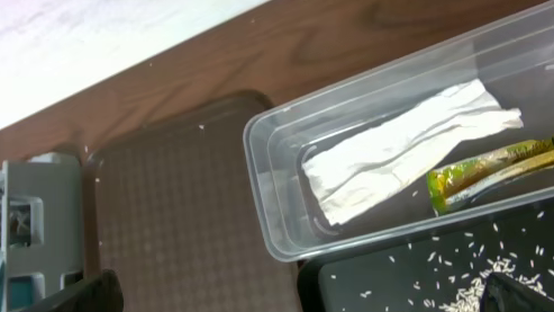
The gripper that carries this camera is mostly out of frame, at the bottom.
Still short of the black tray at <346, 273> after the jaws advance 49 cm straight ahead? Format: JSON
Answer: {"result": false}
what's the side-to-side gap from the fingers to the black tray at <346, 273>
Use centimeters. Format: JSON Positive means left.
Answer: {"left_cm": -5.0}
